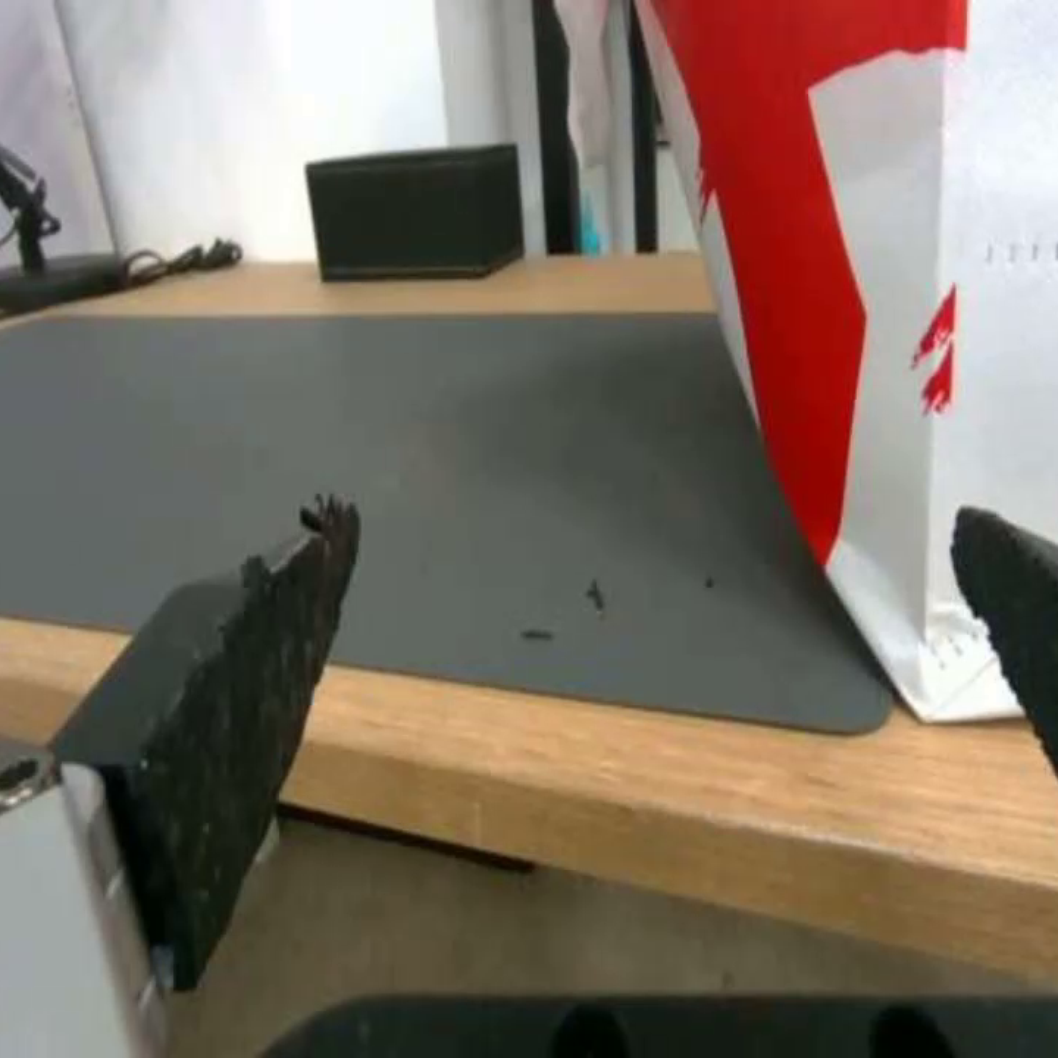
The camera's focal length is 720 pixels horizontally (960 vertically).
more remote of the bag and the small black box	The small black box.
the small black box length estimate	0.230 m.
